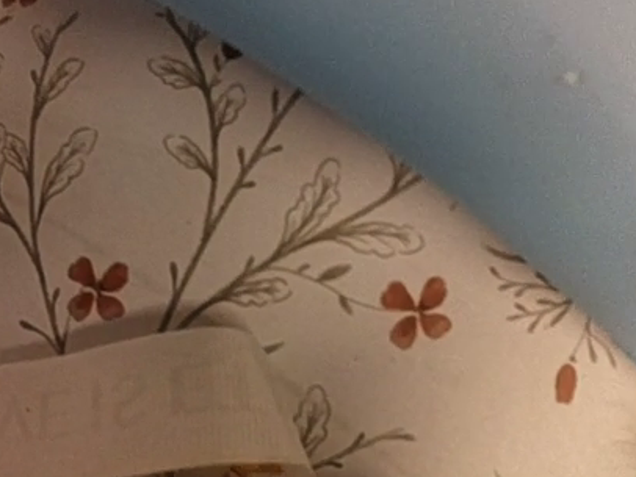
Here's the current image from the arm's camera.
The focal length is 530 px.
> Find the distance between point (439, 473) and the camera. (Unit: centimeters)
10 cm
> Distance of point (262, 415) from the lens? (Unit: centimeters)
9 cm
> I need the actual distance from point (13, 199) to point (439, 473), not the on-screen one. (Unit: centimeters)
10 cm
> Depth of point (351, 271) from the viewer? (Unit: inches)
4 in
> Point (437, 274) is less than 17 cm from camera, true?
yes
